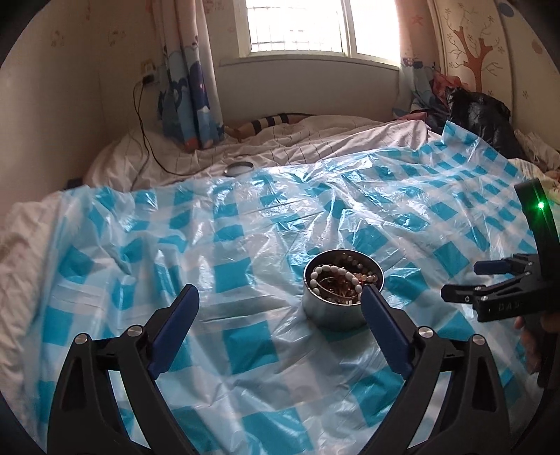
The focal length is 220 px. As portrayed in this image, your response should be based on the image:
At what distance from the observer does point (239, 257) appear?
12.67 inches

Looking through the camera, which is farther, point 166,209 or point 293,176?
point 293,176

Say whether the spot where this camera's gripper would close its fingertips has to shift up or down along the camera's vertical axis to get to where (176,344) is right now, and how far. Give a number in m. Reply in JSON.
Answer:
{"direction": "down", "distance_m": 0.019}

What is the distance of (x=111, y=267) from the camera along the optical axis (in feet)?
0.918

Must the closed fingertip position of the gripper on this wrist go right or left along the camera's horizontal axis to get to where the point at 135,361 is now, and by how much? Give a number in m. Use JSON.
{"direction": "left", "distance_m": 0.049}

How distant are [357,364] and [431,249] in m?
0.224

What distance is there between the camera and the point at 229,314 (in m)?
0.243

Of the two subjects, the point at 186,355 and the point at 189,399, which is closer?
the point at 189,399

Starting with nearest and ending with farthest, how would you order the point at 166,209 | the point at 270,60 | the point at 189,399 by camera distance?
the point at 189,399, the point at 166,209, the point at 270,60

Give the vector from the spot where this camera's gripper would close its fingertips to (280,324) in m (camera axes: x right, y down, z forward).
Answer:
(0.003, 0.076, 0.101)

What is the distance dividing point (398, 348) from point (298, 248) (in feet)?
0.915

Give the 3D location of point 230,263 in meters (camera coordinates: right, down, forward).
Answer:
(-0.072, 0.052, 0.313)

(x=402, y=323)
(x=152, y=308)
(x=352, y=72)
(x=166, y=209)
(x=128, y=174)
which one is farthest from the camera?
(x=352, y=72)

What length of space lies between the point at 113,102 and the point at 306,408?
132.9 cm

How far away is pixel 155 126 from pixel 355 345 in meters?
1.066

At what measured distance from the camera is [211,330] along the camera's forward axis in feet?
0.746

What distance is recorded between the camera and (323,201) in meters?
0.457

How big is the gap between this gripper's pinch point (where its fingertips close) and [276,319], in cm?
13.0

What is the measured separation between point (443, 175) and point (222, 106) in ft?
3.202

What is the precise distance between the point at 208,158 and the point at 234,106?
1.211 feet

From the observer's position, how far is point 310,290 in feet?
0.735

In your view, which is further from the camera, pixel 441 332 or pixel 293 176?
pixel 293 176

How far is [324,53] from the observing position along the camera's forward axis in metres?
0.915

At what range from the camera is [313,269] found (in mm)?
264

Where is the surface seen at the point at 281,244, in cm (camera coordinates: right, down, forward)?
(0.5, 2.7, 35.3)

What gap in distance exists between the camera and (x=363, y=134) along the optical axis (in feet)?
2.448

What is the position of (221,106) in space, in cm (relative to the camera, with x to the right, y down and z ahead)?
(-27.6, -58.6, 89.9)
